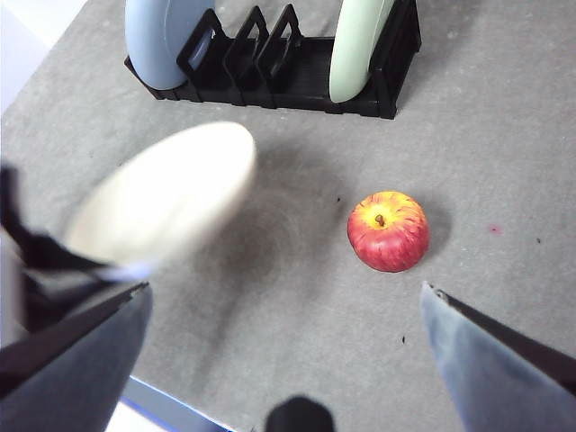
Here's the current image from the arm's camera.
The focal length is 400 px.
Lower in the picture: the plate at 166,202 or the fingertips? the fingertips
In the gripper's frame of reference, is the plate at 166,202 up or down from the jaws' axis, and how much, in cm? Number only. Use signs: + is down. 6.7
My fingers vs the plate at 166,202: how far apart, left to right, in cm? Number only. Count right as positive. -13.1
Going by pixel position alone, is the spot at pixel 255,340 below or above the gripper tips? below
